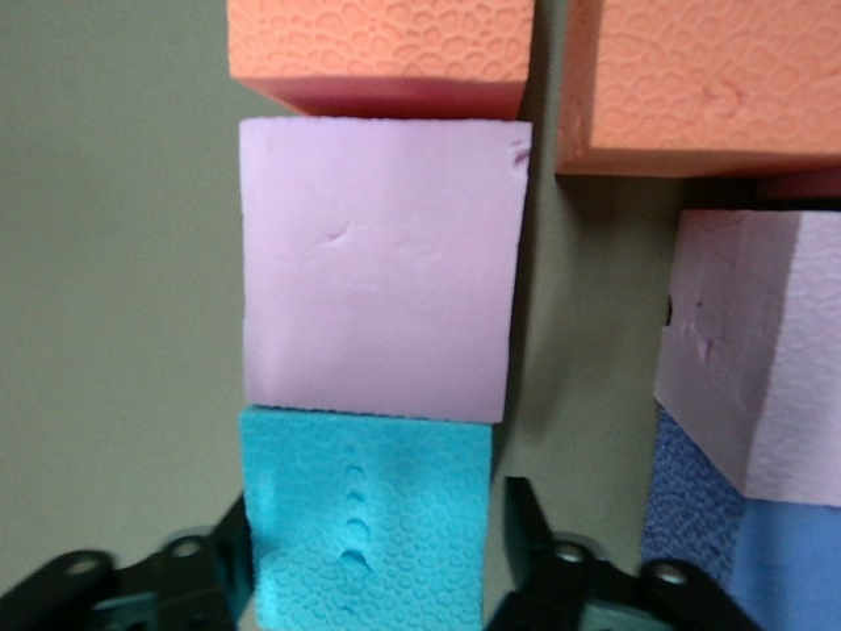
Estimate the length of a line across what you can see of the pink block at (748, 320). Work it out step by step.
True size ~ 6.3 cm
Opposite edges: (748, 212), (748, 496)
Apparent size = 496 - 212 = 284 px
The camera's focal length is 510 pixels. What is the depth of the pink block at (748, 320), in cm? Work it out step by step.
Distance = focal length * true size / apparent size = 510 * 6.3 / 284 = 11.3 cm
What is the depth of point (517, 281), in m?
0.16
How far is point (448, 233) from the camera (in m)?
0.10
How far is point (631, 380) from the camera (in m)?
0.17
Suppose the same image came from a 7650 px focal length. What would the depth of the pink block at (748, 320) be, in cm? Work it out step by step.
Distance = focal length * true size / apparent size = 7650 * 6.3 / 284 = 169.7 cm
